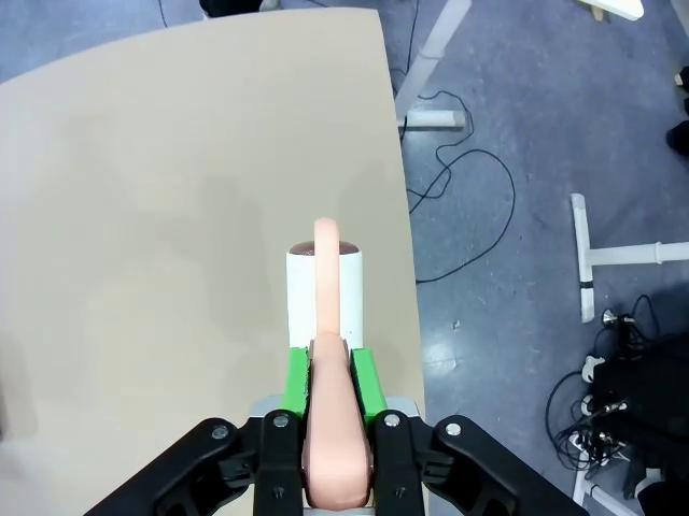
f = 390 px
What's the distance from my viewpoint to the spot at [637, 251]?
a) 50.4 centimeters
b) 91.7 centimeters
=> b)
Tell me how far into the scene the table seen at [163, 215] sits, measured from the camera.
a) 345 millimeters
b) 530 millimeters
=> a)
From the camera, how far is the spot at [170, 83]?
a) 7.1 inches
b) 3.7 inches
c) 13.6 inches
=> c)
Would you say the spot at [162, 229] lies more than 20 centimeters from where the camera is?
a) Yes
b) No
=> a)
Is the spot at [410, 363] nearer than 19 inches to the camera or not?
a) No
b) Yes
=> b)
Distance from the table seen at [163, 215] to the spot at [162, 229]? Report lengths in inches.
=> 0.5 inches.
